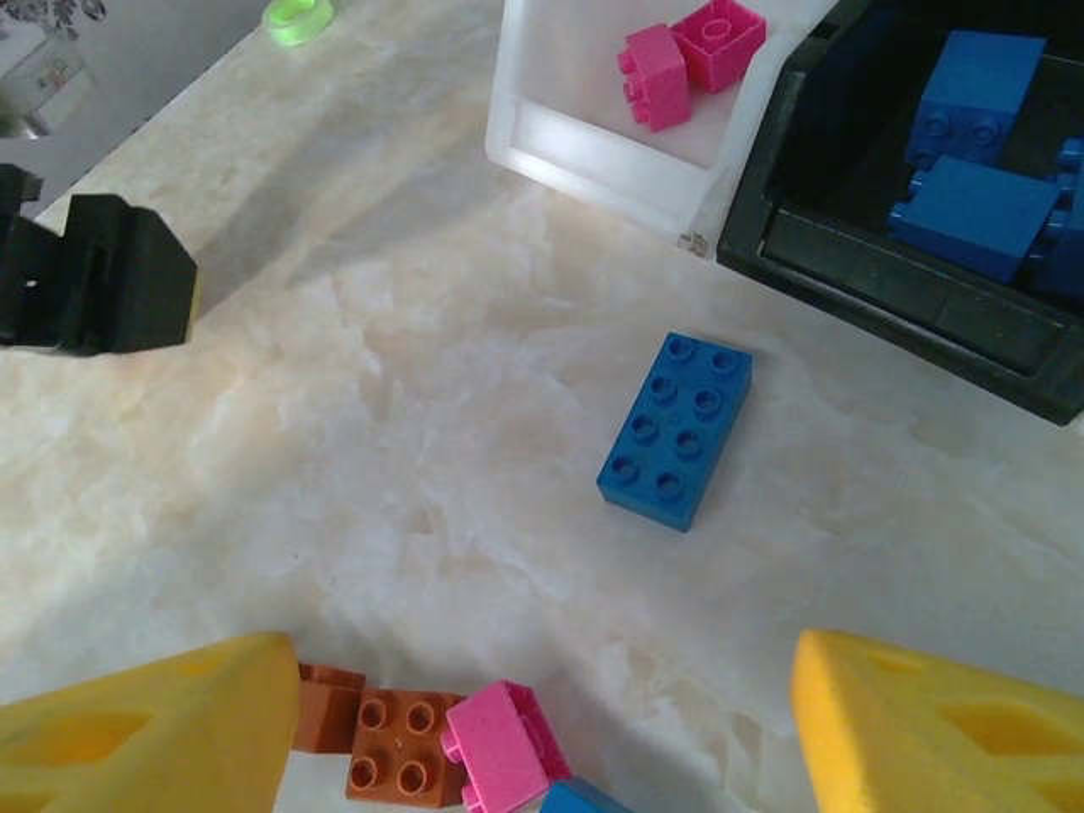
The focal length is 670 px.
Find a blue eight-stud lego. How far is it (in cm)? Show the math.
Pixel: (676, 431)
Opposite edges: (631, 407), (724, 448)
Size in the image = √((724 − 631)² + (448 − 407)²) = 102 px
Actual size ≈ 3.4 cm
Depth = focal length × actual size / size in the image = 670 × 3.4 / 102 = 22.3 cm
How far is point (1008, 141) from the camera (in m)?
0.261
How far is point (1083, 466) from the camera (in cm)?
20.6
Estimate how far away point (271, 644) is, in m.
0.086
